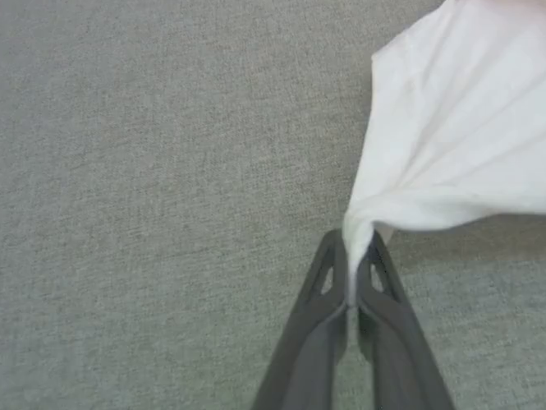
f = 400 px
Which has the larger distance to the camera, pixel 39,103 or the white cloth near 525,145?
pixel 39,103

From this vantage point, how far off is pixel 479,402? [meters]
0.11 meters

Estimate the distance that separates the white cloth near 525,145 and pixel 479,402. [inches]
3 inches

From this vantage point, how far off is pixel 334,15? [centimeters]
20 centimeters

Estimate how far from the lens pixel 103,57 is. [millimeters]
228 millimeters

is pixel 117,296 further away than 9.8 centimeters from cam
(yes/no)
yes

